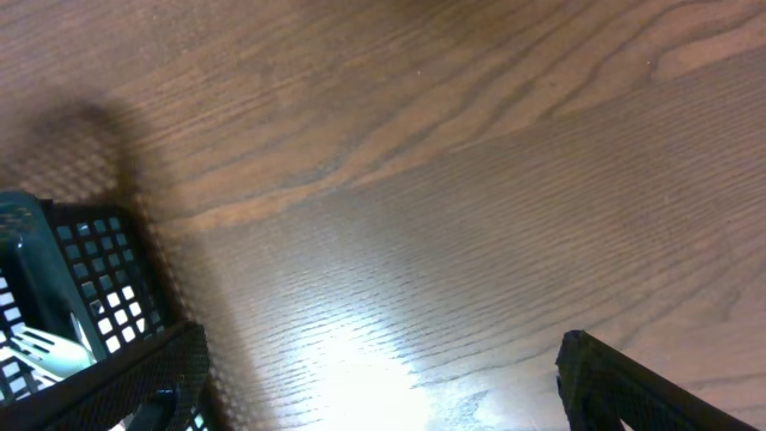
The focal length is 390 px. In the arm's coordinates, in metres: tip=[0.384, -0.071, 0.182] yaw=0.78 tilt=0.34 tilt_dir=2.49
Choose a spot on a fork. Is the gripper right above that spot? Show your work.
Fork: pixel (54, 354)
Spot straight below the gripper: (394, 237)
Gap right in the picture ≈ -0.251 m
Gap up in the picture ≈ -0.088 m
Picture right, in the arm's axes = (cos(yaw), sin(yaw)) = (cos(0.78), sin(0.78)) = (0.711, 0.703)
Picture up, in the arm's axes = (-sin(yaw), cos(yaw)) = (-0.703, 0.711)
Move = gap right * picture right + gap up * picture up = -0.251 * (0.711, 0.703) + (-0.088) * (-0.703, 0.711) = (-0.117, -0.239) m
Goal = tip + move = (0.384, -0.071) + (-0.117, -0.239) = (0.267, -0.310) m
Distance to move = sqrt((-0.117)^2 + (-0.239)^2) = 0.266 m
Lined up (within 0.02 m)? 0.266 >= 0.02, so no
